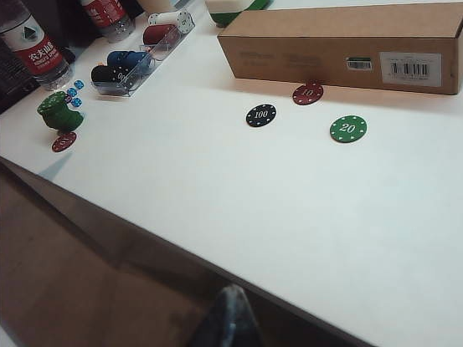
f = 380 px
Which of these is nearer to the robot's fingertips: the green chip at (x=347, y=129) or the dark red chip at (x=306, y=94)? I'd say the green chip.
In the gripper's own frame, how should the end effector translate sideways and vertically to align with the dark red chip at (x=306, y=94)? The gripper should go 0.049 meters to the right and 0.107 meters down.
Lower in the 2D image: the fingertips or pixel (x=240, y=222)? The fingertips are lower in the 2D image.
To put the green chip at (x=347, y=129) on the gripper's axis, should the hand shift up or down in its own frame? In gripper coordinates, pointing straight at the green chip at (x=347, y=129) requires the gripper to move down.
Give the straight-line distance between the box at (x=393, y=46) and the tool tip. Close to 0.344 meters.
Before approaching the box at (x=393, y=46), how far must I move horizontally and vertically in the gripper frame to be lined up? To center the box at (x=393, y=46) on the tool axis, the gripper moves 0.128 meters to the right and 0.033 meters down.
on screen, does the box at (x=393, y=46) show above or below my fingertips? The box at (x=393, y=46) appears above the fingertips in the photo.
